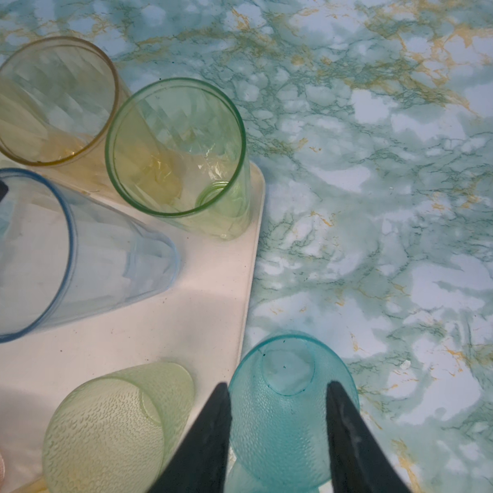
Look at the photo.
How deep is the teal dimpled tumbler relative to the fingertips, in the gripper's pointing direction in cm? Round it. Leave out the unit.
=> 4
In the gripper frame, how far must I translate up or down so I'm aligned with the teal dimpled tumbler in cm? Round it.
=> down 8
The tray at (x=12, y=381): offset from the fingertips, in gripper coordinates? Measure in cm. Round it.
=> left 26; down 15; forward 12
